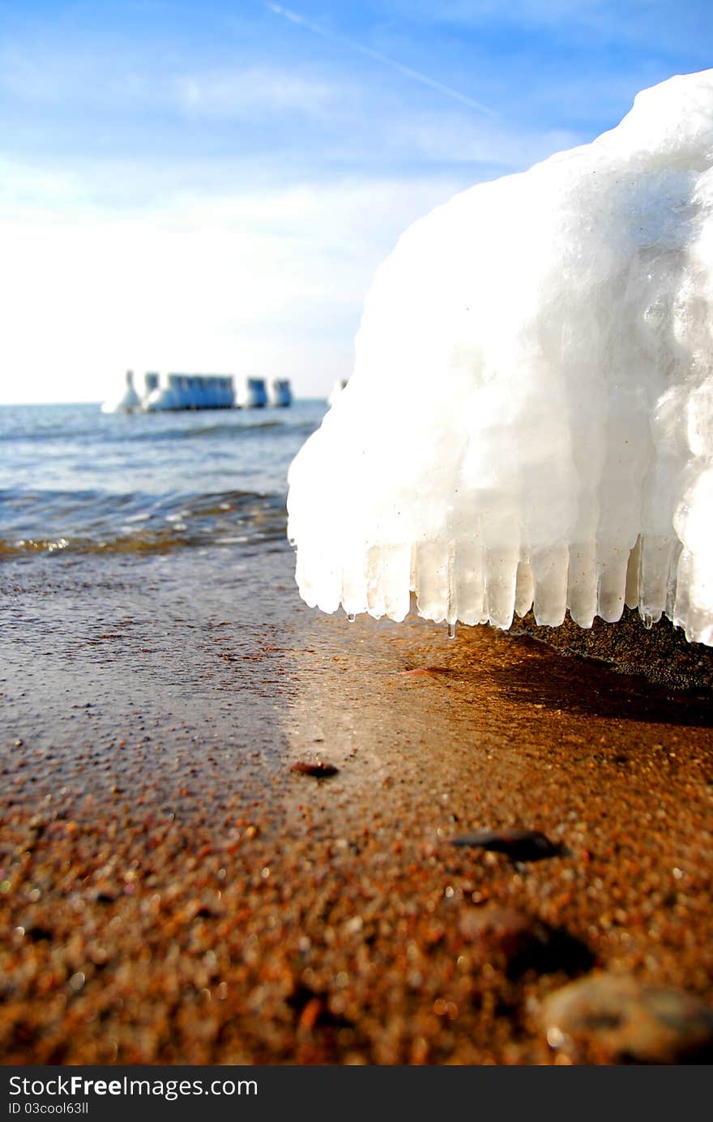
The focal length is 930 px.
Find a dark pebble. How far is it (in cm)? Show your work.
Position in the image: (523, 941)
Endpoints: (460, 921), (592, 965)
Size in the image = √((592 - 460)² + (965 - 921)²) = 139 px
Actual size ≈ 2.9 cm
Distance = focal length × actual size / size in the image = 930 × 2.9 / 139 = 19.4 cm
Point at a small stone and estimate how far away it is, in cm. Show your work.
Position in the image: (512, 844)
Endpoints: (453, 838), (564, 850)
Size in the image = √((564 - 453)² + (850 - 838)²) = 112 px
Actual size ≈ 2.7 cm
Distance = focal length × actual size / size in the image = 930 × 2.7 / 112 = 22.4 cm
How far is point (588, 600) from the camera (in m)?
0.317
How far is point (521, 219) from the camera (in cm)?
31.4
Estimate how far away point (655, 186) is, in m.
0.315
